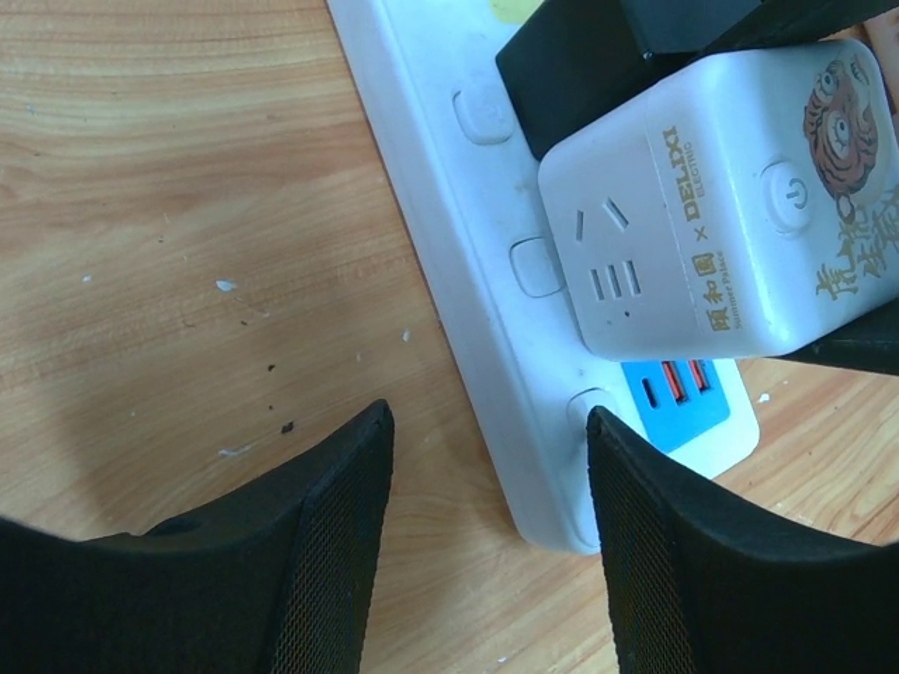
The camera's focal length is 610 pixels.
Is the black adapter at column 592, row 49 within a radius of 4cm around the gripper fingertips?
No
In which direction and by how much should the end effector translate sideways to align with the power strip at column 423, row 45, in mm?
Left: 17mm
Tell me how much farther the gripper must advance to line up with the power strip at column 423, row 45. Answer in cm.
7.4cm
